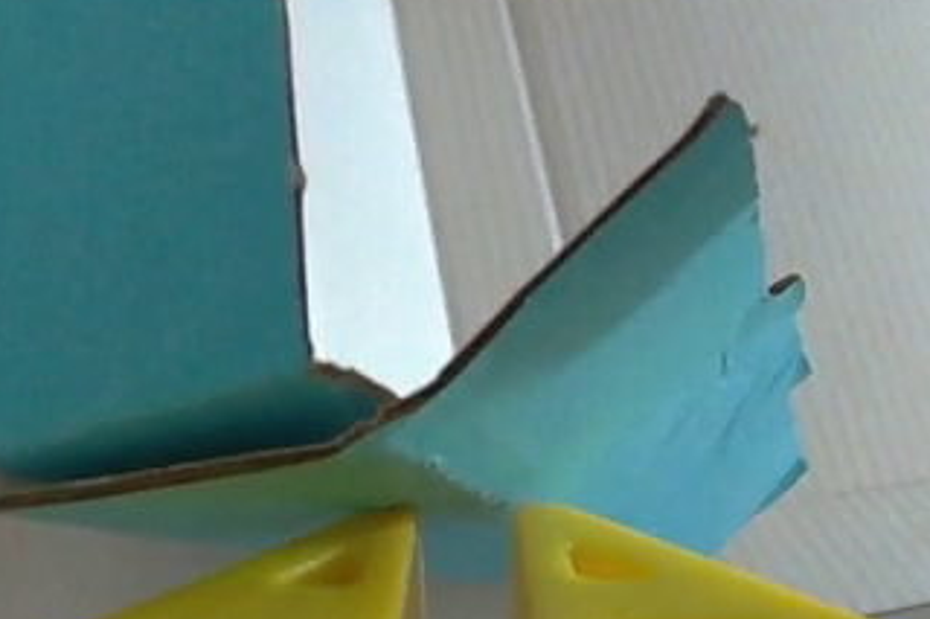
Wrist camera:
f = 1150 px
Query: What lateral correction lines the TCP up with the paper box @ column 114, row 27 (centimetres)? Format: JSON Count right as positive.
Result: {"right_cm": -2.6}
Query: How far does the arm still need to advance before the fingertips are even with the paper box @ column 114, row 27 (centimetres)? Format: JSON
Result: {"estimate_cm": 0.8}
